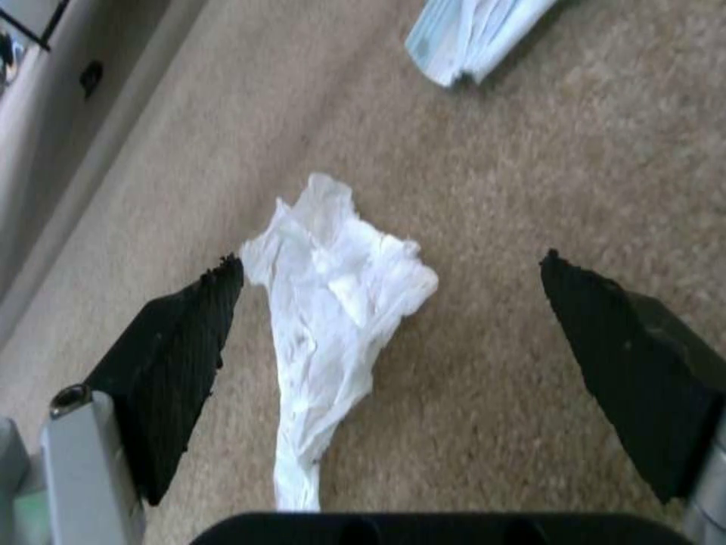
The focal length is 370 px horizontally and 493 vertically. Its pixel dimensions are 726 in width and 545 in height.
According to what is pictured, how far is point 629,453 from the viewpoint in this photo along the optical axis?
0.085 meters

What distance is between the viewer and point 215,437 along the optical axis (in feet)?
0.685

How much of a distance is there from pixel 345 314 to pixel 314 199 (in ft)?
0.185

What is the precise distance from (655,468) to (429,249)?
0.098m

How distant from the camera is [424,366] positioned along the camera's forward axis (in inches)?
5.79

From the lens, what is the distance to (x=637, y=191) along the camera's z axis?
120mm

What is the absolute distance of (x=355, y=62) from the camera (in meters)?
0.231

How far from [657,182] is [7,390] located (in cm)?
65.9

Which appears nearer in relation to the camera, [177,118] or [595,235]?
[595,235]

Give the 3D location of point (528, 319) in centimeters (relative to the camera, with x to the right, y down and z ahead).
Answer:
(5.8, 1.2, 12.9)

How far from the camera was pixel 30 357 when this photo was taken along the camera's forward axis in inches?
17.50

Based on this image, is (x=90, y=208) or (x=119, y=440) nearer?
(x=119, y=440)

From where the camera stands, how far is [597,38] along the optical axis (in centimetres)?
14.3

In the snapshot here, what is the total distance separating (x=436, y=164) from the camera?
0.564 feet

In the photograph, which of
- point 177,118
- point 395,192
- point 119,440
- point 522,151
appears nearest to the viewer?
point 119,440

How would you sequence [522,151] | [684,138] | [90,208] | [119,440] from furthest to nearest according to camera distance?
[90,208] → [522,151] → [684,138] → [119,440]

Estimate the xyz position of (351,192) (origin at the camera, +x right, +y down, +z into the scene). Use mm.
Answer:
(-7, -33, 200)

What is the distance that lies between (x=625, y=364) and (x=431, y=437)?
0.230 ft

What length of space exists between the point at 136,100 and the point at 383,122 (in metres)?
0.439

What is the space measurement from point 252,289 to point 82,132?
59.3 centimetres

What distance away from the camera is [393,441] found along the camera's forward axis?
146 millimetres

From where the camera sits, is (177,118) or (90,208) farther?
(90,208)

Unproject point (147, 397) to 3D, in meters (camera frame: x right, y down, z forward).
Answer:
(-0.042, 0.018, 0.071)
